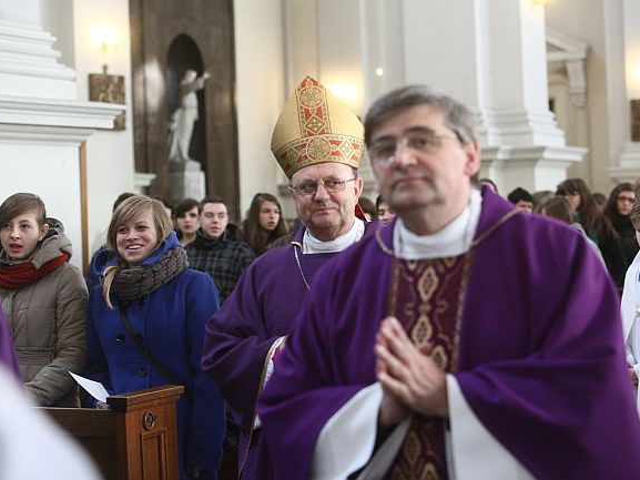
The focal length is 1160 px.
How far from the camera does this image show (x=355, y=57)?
580 inches

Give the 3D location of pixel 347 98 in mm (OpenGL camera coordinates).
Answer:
(354, 1813, -14811)

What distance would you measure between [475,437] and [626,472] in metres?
0.34

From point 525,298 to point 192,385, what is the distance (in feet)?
6.95

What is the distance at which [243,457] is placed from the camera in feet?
12.4

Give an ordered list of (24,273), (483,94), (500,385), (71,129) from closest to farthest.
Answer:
(500,385)
(24,273)
(71,129)
(483,94)

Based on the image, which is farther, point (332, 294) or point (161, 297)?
point (161, 297)

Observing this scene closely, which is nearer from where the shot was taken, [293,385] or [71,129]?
[293,385]

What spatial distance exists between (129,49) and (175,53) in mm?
2002

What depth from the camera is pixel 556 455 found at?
8.21 ft

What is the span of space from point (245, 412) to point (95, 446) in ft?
1.91

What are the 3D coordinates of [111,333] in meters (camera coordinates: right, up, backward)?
(-0.79, -0.36, -4.43)

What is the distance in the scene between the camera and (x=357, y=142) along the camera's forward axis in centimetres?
417

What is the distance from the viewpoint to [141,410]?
12.9 feet

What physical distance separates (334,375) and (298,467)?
0.78ft

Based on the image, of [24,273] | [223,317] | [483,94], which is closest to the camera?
[223,317]

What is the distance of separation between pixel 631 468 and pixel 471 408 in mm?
386

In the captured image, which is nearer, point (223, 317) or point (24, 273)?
point (223, 317)

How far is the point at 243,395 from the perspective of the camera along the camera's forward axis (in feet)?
12.3

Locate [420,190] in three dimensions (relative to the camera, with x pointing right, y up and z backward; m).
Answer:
(0.22, 0.11, -2.56)

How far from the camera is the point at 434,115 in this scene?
2620mm

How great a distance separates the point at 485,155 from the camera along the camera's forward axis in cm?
1067

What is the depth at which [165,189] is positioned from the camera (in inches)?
546
